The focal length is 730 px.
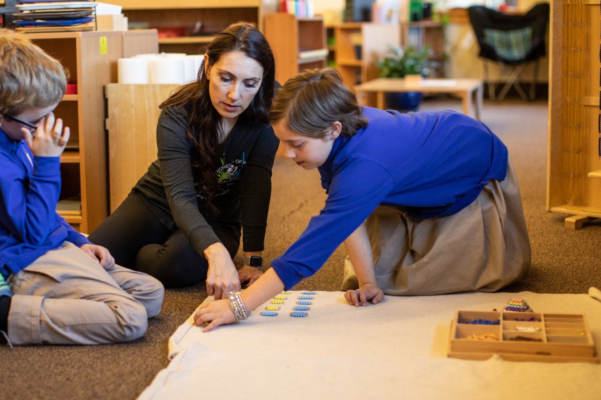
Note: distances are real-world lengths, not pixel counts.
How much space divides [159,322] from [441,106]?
607 cm

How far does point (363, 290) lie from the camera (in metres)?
1.98

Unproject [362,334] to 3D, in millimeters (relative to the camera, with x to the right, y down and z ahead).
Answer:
(147, 318, 1758)

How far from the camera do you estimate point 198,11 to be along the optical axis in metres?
4.93

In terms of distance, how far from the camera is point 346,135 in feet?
5.76

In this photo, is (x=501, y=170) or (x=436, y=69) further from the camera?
(x=436, y=69)

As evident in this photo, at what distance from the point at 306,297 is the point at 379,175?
1.54 ft

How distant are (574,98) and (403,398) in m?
1.89

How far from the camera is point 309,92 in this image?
168 centimetres

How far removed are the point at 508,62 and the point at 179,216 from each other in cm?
650

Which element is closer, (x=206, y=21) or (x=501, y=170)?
(x=501, y=170)

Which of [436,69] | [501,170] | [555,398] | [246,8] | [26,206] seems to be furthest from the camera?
[436,69]

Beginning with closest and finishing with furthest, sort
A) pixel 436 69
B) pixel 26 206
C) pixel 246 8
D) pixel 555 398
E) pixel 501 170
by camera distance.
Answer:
pixel 555 398 → pixel 26 206 → pixel 501 170 → pixel 246 8 → pixel 436 69

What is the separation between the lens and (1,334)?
179 centimetres

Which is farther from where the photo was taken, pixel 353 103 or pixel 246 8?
pixel 246 8

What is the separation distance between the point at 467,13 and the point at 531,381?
7.25 meters

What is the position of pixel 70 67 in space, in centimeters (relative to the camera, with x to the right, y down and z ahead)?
(-96, -55, 299)

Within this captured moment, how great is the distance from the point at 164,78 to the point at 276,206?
0.91 metres

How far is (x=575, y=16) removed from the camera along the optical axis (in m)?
2.86

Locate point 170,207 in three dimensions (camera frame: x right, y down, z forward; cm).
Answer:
(-37, 2, 207)

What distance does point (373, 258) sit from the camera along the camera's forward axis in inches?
83.7

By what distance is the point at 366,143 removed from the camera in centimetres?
177

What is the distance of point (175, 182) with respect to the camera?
204 centimetres
